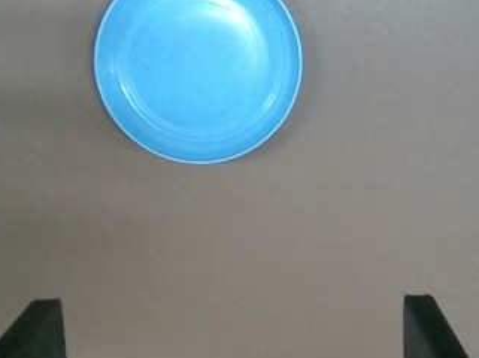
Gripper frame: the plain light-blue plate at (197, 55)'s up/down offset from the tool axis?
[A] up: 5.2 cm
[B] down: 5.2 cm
[A] up: 5.2 cm
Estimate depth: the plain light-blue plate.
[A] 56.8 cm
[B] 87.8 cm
[A] 56.8 cm
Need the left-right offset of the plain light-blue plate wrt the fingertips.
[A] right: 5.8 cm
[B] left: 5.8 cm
[B] left: 5.8 cm
